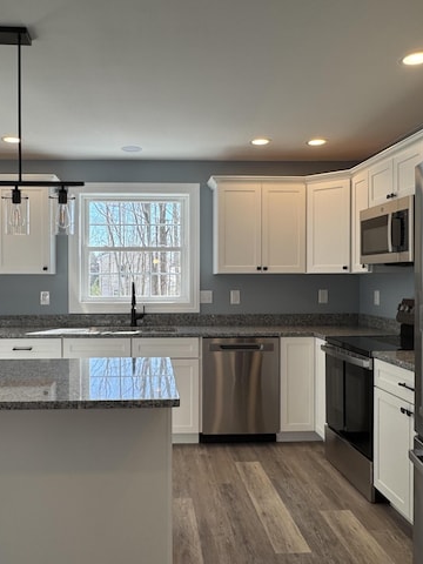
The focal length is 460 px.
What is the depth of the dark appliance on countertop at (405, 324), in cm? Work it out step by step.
Endpoints: (405, 298), (404, 350)
Real size ≈ 32.9 cm
Size in the image = √((405 - 404)² + (350 - 298)²) = 52 px
Depth = focal length × real size / size in the image = 460 × 32.9 / 52 = 291.0 cm
